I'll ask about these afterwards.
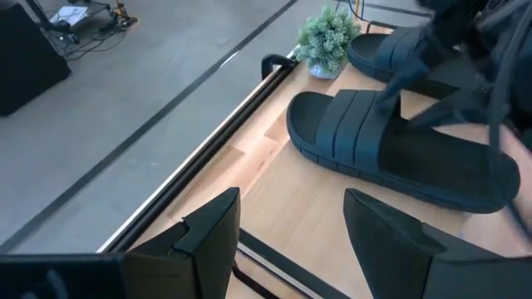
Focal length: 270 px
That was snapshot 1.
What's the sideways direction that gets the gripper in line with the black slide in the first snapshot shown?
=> Right
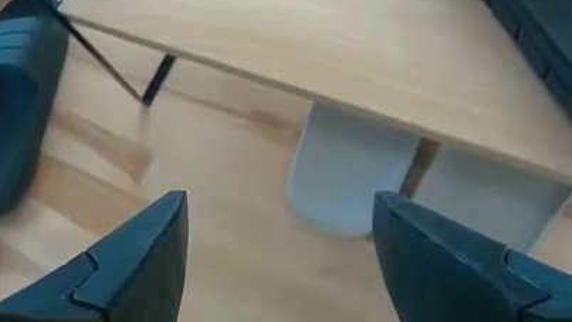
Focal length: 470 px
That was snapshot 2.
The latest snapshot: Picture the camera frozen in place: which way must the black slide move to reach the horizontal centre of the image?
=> Right
